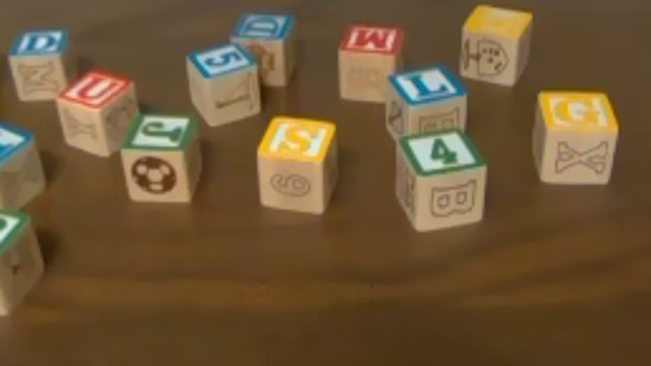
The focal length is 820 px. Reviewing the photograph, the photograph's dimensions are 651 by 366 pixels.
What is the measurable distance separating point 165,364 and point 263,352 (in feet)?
0.121

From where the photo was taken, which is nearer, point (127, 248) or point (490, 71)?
point (127, 248)

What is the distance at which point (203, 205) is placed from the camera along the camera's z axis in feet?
1.243

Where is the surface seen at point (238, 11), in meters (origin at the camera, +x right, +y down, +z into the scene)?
(-0.058, -0.114, 0.533)

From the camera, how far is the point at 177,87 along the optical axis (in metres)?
0.460

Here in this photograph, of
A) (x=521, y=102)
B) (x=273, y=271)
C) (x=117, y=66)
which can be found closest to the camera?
(x=273, y=271)

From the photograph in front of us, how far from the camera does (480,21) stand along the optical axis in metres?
0.450

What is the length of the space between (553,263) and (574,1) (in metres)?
0.242

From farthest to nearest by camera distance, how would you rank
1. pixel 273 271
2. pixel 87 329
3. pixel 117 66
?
pixel 117 66 > pixel 273 271 > pixel 87 329

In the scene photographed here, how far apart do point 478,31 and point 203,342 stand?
9.09 inches

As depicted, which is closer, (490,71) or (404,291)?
(404,291)

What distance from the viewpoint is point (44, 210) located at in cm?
37.7

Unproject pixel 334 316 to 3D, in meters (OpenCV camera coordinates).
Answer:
(0.002, 0.051, 0.326)

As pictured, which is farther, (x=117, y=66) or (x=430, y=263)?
(x=117, y=66)

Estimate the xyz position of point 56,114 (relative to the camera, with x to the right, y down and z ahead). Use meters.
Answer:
(-0.150, -0.037, 0.440)

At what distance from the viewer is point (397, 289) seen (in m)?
0.337

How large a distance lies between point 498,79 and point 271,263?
181 mm

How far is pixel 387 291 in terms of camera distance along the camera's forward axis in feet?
1.106

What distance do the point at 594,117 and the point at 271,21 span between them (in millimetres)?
178

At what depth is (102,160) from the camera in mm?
408

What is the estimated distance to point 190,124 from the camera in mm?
377

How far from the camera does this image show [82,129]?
1.335 ft

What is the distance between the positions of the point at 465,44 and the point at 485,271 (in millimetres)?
155
